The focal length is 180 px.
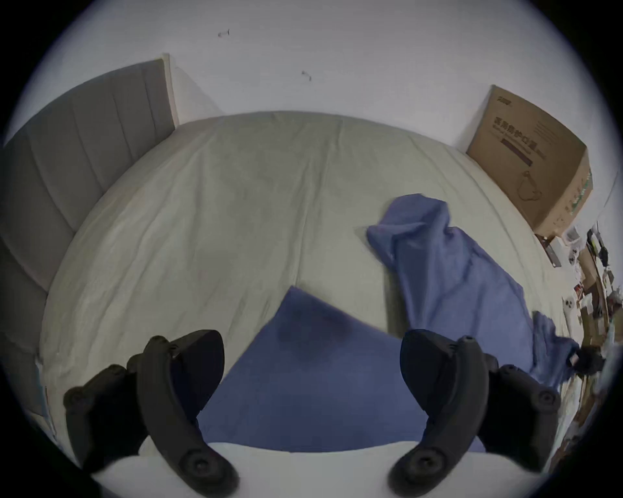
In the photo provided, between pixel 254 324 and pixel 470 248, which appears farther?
pixel 470 248

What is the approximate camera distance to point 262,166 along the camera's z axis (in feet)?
1.00

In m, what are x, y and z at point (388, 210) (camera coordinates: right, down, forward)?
(0.114, -0.059, 0.255)

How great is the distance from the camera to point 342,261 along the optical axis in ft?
0.65

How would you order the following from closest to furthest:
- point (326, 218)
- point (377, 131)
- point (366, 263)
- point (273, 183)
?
point (366, 263) < point (326, 218) < point (273, 183) < point (377, 131)

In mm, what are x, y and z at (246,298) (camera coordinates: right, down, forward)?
(-62, 46, 164)

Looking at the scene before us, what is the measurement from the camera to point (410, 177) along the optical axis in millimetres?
338

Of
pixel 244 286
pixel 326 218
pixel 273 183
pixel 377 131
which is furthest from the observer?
pixel 377 131

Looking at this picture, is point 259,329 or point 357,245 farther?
point 357,245

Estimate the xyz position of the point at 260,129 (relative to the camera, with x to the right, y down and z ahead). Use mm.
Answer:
(-144, -339, 436)

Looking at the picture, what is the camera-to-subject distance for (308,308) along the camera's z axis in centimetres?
16.1

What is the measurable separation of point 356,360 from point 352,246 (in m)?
0.12

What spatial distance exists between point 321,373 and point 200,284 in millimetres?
143

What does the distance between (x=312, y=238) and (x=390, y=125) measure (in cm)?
77.4

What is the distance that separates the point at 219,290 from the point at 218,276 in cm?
1.7

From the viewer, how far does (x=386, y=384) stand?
0.12 m

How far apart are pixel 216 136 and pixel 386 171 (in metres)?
0.46

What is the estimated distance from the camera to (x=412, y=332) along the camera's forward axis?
0.285ft

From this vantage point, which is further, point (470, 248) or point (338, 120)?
point (338, 120)

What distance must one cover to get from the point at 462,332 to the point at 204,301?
27.4 cm

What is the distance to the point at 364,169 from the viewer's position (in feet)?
1.08

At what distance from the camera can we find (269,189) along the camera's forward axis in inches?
10.37

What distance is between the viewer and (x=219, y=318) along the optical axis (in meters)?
0.15
